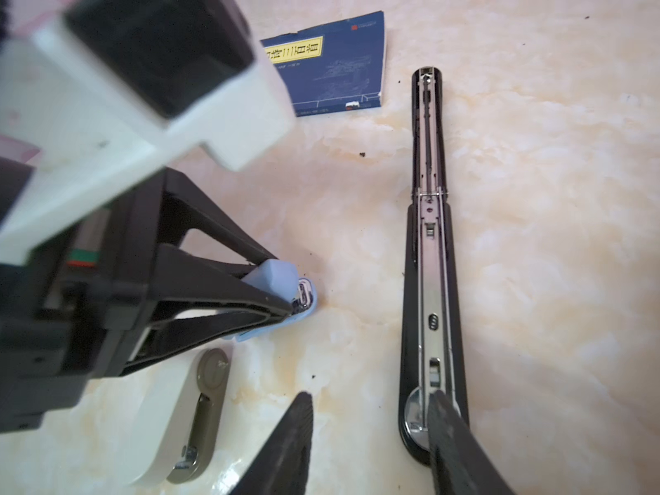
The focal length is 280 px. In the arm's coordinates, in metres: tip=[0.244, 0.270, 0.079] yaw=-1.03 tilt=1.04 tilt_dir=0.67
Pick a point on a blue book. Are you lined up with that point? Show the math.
Blue book: at (327, 59)
Spot straight below the gripper: (392, 416)
Gap right in the picture ≈ -0.055 m
Gap up in the picture ≈ 0.346 m
Picture right, in the arm's axes = (cos(yaw), sin(yaw)) = (cos(-1.03), sin(-1.03)) = (0.515, -0.857)
Picture up, in the arm's axes = (-sin(yaw), cos(yaw)) = (0.857, 0.515)
Move = gap right * picture right + gap up * picture up = -0.055 * (0.515, -0.857) + 0.346 * (0.857, 0.515) = (0.268, 0.225) m
New position = tip + move = (0.244, 0.270) + (0.268, 0.225) = (0.512, 0.495) m
Length of the move = sqrt(0.268^2 + 0.225^2) = 0.350 m
Lined up (within 0.02 m)? 0.350 >= 0.02, so no
